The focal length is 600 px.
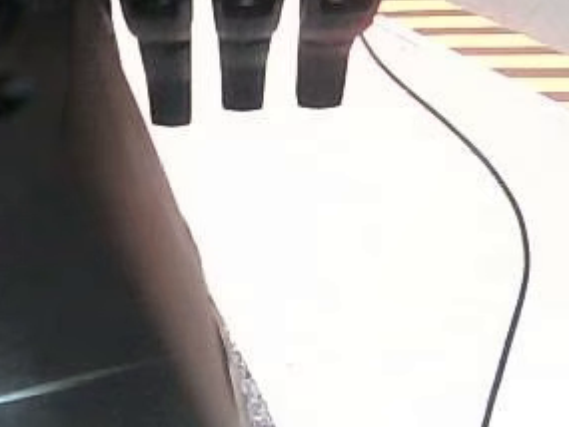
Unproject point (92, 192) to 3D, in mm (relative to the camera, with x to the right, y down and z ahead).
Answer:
(-22, -2, 67)

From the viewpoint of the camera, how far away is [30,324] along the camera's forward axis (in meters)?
0.072

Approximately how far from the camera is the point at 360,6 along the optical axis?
110mm

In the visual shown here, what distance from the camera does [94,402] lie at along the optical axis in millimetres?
82

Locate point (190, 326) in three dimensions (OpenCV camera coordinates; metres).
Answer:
(-0.014, 0.016, 0.087)

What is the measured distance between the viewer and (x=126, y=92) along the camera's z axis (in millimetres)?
72

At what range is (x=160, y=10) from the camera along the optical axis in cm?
10.8

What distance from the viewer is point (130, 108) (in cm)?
7.3

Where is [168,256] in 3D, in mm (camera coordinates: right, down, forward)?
(-16, 6, 81)

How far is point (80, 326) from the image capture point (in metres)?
0.075

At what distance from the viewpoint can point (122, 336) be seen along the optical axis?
78mm

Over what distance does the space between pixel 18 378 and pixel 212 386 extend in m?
0.030

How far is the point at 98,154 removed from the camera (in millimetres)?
67

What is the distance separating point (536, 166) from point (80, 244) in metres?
0.467
